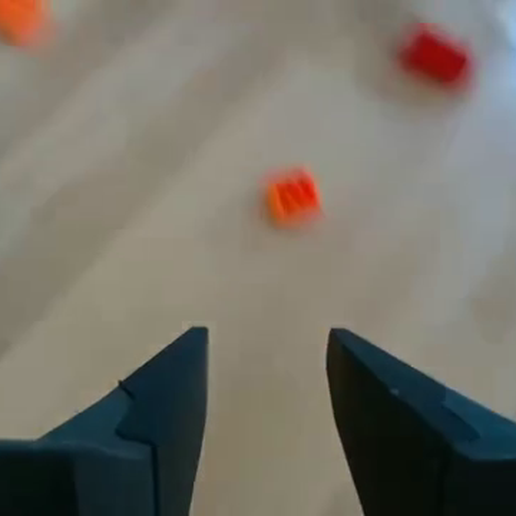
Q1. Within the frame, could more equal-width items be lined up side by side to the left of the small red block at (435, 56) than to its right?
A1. Yes.

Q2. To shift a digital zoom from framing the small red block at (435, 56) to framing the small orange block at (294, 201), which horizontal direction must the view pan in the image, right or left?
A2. Left.

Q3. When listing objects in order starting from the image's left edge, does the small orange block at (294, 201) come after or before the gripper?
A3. After.

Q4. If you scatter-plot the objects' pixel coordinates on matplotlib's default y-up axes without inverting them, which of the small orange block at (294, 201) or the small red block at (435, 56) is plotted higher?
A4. The small orange block.

